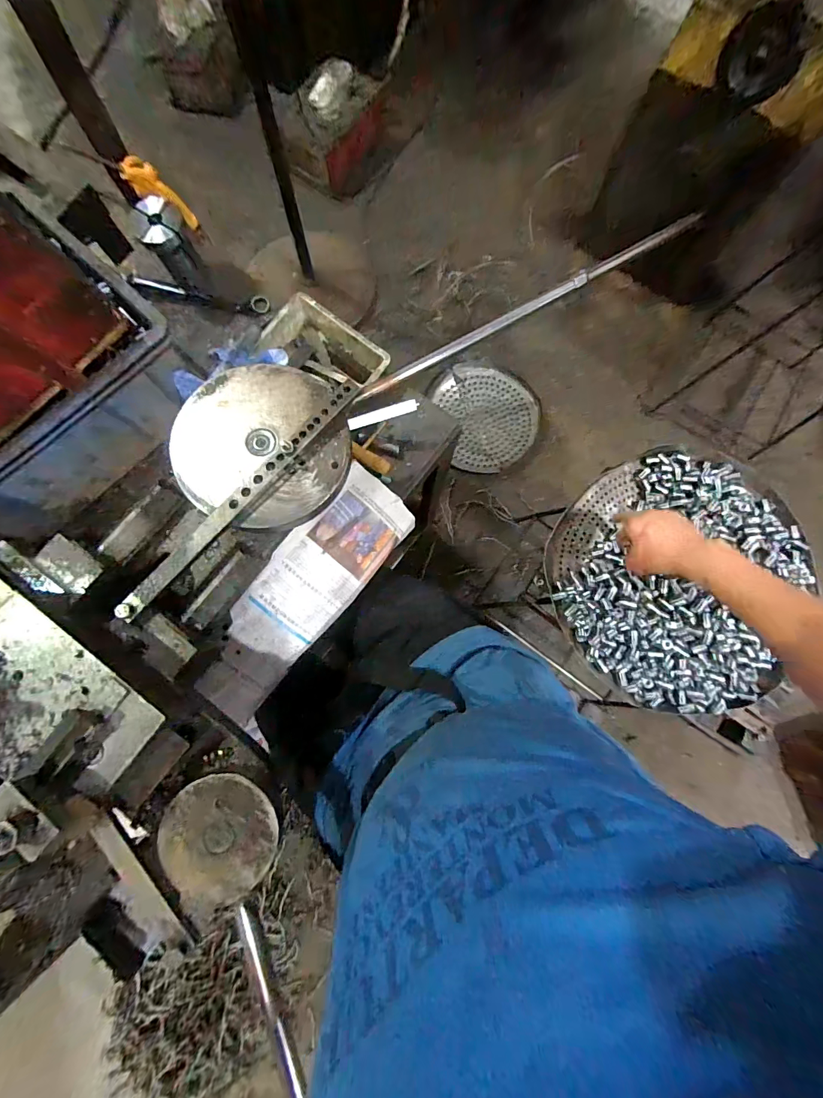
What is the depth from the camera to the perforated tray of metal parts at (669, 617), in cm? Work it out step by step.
Opposite edges: (546, 581), (817, 581)
Real span across the view ≈ 40.1 cm
Span in the image = 817 − 546 = 271 px
Focal length ≈ 400 px
Distance = focal length × real span / span in the image = 400 × 40.1 / 271 = 59.2 cm
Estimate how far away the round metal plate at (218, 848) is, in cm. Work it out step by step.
Opposite edges: (185, 786), (246, 899)
Real span across the view ≈ 11.1 cm
Span in the image = √((246 − 185)² + (899 − 786)²) = 128 px
Distance = focal length × real span / span in the image = 400 × 11.1 / 128 = 34.7 cm
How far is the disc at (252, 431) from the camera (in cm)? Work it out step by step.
Opposite edges: (168, 447), (350, 447)
Real span across the view ≈ 20.2 cm
Span in the image = 350 − 168 = 182 px
Distance = focal length × real span / span in the image = 400 × 20.2 / 182 = 44.4 cm
